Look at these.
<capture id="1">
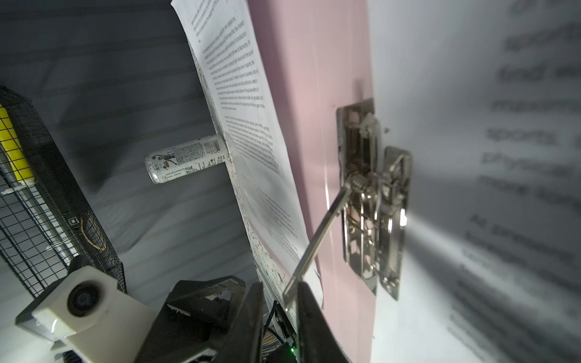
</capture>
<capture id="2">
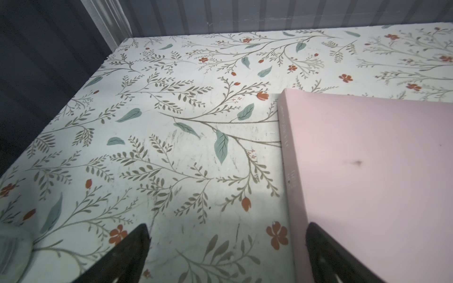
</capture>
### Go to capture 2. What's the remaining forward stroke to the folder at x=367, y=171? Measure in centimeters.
Around 3.9 cm to go.

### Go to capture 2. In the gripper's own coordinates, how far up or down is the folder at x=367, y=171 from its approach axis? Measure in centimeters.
Around 1.1 cm up, I think.

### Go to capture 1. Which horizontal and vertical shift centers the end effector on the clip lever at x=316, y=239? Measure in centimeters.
1.9 cm right and 1.9 cm up, then it's aligned.

